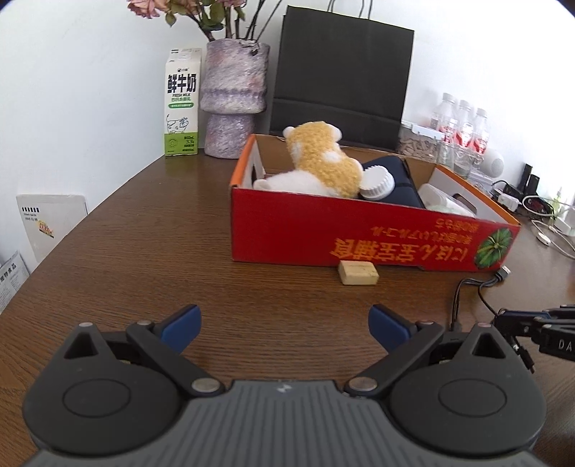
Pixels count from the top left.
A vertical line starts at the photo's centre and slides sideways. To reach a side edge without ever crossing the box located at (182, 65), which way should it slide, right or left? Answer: right
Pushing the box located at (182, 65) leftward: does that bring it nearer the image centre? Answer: no
